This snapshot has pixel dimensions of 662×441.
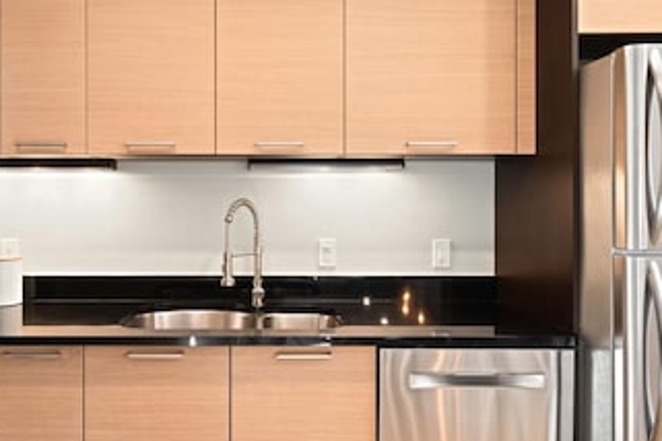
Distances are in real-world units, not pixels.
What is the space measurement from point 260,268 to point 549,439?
1.15 metres

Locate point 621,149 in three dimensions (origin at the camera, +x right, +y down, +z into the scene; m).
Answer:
(0.78, -0.19, 2.23)

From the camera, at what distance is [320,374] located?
2.44 meters

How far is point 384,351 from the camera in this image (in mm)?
2437

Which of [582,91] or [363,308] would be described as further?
[363,308]

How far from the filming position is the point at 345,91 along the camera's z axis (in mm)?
2703

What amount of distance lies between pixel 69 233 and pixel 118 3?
915mm

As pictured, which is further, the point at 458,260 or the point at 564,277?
the point at 458,260

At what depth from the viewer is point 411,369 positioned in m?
2.44

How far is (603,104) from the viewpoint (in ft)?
7.59

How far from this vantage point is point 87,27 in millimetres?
2622

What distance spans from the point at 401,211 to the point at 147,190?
0.98m

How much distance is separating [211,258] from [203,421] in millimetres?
782

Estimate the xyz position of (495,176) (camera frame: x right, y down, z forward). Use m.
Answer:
(0.62, -0.17, 3.11)

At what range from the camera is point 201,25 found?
2.65 metres

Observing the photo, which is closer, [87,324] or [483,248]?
[87,324]

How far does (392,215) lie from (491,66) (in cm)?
69

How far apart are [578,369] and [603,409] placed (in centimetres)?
15

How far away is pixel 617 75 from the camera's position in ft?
7.34

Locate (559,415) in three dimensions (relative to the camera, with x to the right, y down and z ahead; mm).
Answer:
(675, 579, 2471)

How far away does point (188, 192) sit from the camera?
3.03 metres
